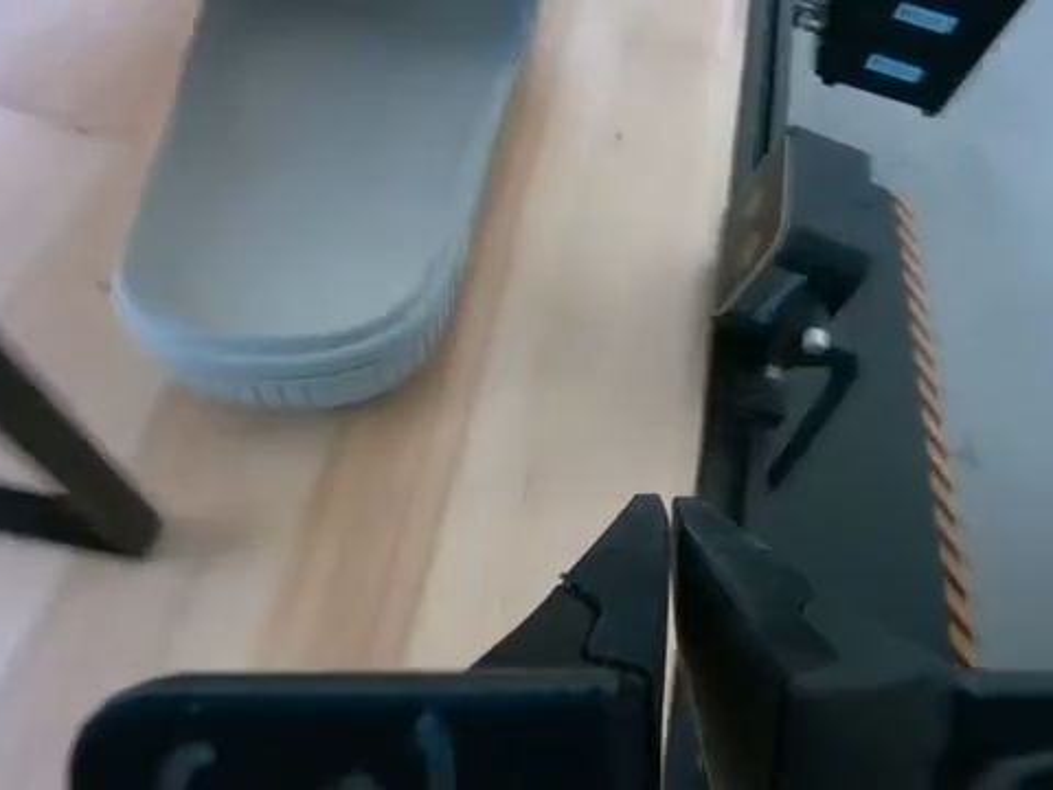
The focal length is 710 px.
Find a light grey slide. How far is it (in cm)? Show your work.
Position in the image: (292, 275)
Edge pixels: (163, 140), (472, 224)
Size in pixels = √((472 − 163)² + (224 − 140)²) = 320 px
Physical size ≈ 8.8 cm
Depth = focal length × physical size / size in pixels = 710 × 8.8 / 320 = 19.5 cm
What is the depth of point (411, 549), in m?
0.175
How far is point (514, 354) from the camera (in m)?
0.207
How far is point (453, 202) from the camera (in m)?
0.204
